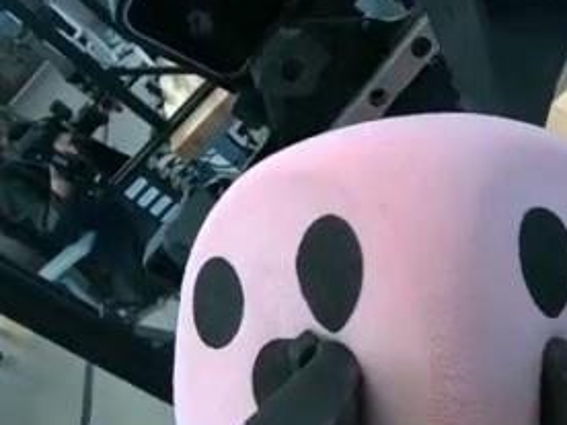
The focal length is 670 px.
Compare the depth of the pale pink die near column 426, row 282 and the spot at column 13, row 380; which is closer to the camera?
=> The pale pink die near column 426, row 282.
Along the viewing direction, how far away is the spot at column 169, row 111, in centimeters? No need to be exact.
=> Approximately 212 centimeters.
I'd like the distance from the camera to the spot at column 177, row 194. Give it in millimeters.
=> Approximately 2038 millimeters.
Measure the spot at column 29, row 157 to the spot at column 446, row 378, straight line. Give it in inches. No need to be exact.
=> Approximately 82 inches.
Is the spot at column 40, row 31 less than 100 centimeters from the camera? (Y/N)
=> N.
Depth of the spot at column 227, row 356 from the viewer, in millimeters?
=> Approximately 121 millimeters.
